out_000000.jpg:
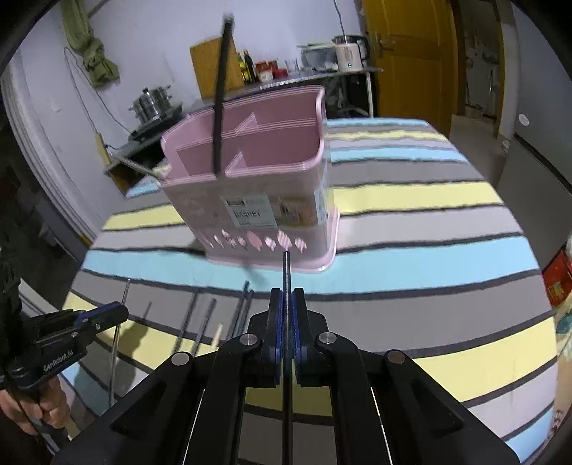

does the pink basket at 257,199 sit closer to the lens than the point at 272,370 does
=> No.
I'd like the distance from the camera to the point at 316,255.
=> Approximately 7.7 inches.
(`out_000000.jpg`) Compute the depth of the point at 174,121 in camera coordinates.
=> Around 41.3 inches.
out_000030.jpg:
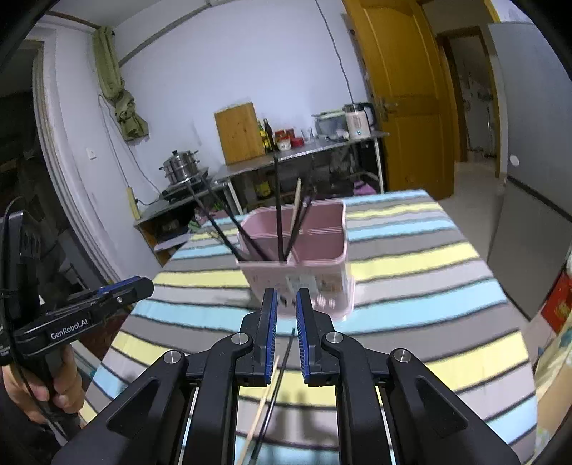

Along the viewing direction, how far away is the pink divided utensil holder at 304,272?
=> About 10.3 inches.
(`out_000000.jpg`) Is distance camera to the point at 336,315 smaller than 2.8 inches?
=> No.
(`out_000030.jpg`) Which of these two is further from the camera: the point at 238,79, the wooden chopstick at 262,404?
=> The point at 238,79 lies farther out.
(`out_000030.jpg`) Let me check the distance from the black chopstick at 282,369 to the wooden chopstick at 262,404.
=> About 2.2 inches, straight-line.
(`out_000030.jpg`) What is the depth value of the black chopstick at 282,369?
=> The depth is 9.9 inches.
